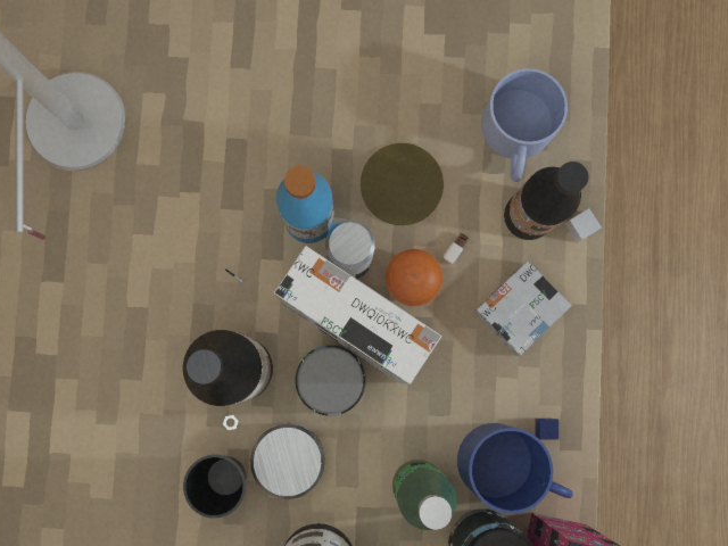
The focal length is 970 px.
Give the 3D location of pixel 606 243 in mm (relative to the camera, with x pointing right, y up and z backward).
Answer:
(484, 58, -1947)

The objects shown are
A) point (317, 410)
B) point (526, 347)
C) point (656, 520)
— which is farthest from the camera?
point (656, 520)

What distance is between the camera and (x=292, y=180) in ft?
3.085

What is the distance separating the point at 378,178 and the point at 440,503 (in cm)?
42.5

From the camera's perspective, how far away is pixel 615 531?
1888 millimetres

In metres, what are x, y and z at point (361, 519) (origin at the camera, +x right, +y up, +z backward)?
(-0.003, -0.287, -1.134)

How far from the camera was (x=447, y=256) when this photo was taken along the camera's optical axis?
1154 mm

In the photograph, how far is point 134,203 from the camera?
116.8 centimetres

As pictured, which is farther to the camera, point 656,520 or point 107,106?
point 656,520

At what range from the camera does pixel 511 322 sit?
1.133m

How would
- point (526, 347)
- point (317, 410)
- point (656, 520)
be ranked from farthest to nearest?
point (656, 520)
point (526, 347)
point (317, 410)

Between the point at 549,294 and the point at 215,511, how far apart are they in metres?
0.453

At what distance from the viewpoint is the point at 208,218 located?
3.832 feet

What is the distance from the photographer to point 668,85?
1.983 m

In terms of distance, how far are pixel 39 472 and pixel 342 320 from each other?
446 millimetres

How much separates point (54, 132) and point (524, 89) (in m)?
0.571

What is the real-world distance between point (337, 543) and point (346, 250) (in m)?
0.312

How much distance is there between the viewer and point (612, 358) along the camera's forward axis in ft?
6.309

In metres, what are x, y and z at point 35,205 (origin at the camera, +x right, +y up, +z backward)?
(-0.397, 0.082, -1.166)

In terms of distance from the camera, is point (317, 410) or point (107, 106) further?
point (107, 106)

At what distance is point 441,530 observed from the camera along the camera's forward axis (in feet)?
3.721

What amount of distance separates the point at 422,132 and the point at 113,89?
37.9cm
